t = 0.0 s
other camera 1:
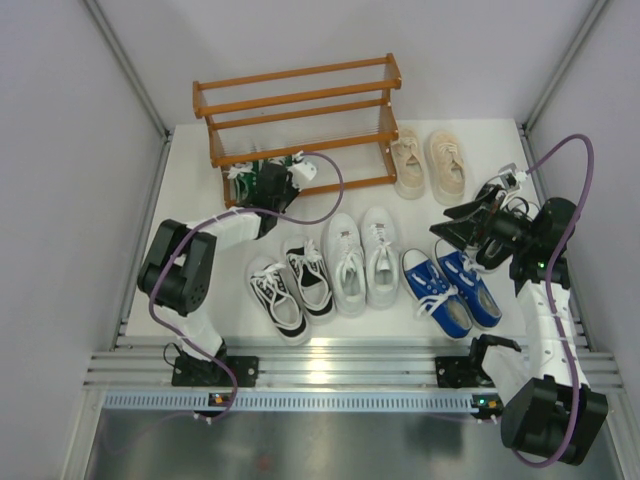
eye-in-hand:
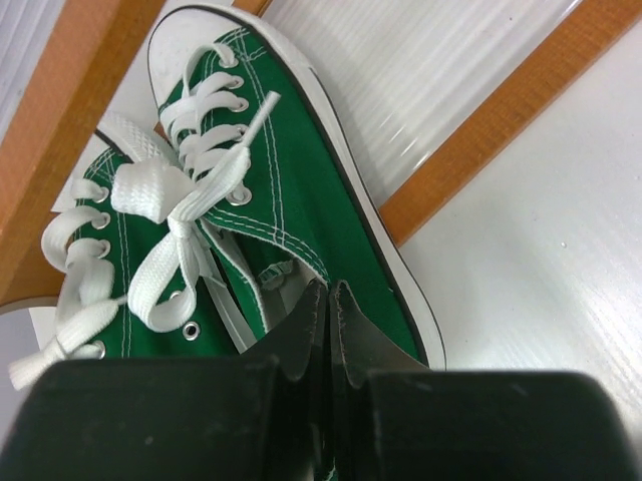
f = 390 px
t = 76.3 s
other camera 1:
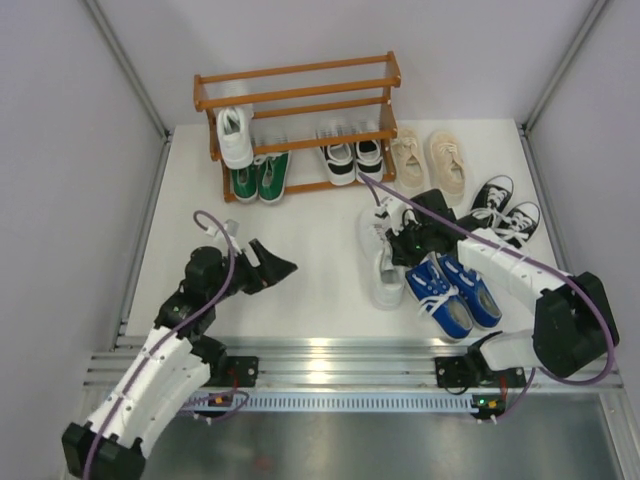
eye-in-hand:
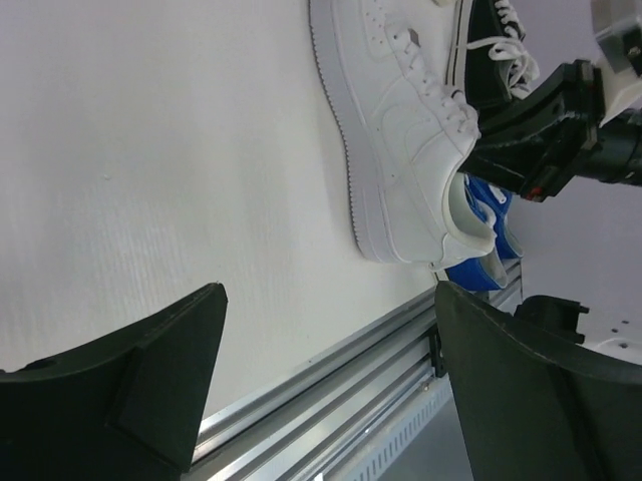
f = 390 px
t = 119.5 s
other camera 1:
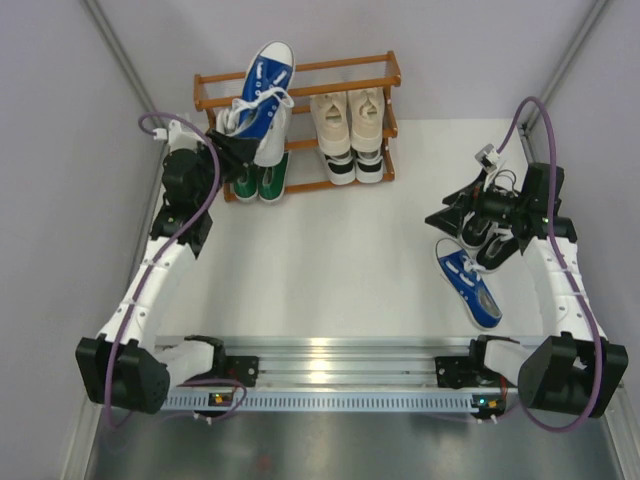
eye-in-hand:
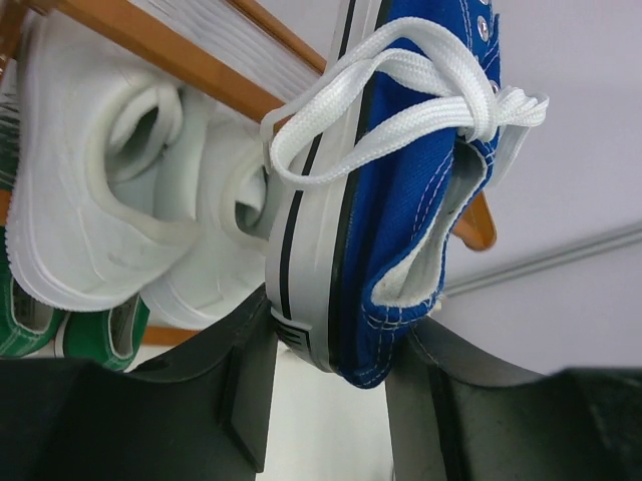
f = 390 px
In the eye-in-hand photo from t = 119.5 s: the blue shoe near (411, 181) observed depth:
105mm
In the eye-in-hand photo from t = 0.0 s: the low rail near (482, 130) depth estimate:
174mm
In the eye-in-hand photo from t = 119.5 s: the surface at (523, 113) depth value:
137mm
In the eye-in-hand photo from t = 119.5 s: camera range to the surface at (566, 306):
836mm
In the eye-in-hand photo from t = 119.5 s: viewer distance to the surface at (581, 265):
841mm
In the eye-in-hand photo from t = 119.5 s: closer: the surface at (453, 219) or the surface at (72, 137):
The surface at (453, 219)
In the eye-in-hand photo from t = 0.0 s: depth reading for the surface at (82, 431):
31mm
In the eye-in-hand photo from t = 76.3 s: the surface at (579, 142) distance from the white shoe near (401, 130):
134mm
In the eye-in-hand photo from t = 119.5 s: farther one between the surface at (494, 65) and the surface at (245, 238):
The surface at (245, 238)
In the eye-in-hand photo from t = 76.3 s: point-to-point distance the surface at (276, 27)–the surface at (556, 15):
638mm
